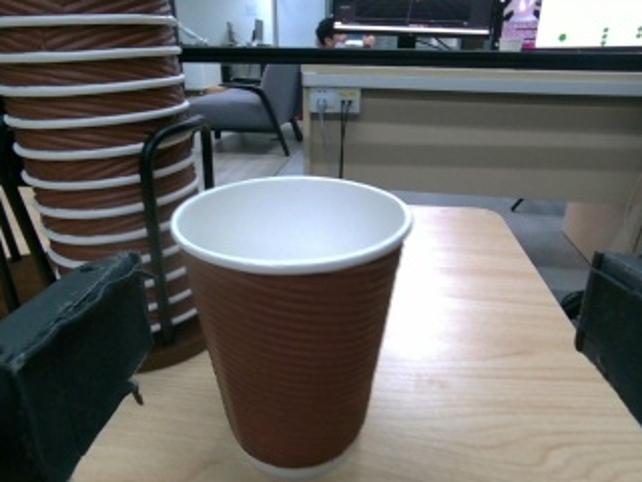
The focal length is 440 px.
Measured from the camera, the single brown paper cup at pixel (293,322) is 14 cm away.
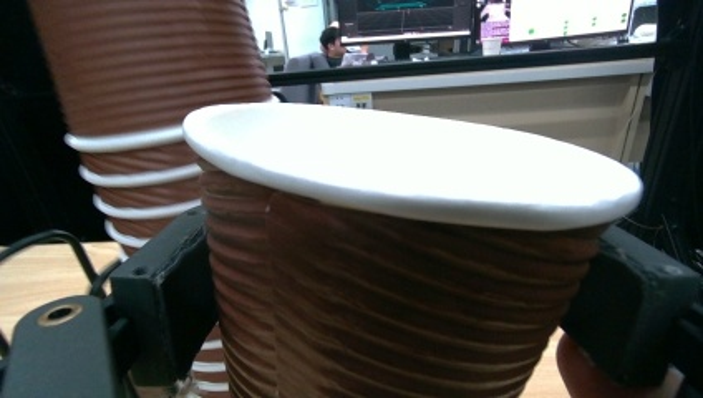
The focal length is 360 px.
Measured from the camera, pixel (534,30) is 161 cm away.
